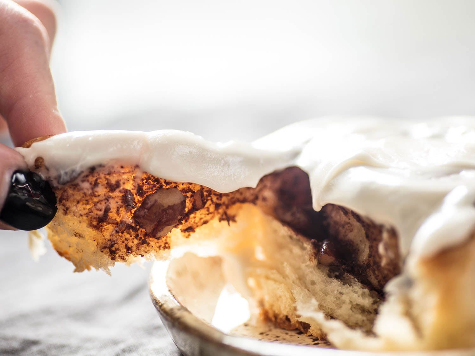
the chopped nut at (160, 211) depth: 16.3 cm
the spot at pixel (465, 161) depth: 14.5 cm
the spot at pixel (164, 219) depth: 16.4 cm
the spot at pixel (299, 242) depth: 17.0 cm
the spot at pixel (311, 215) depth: 16.5 cm
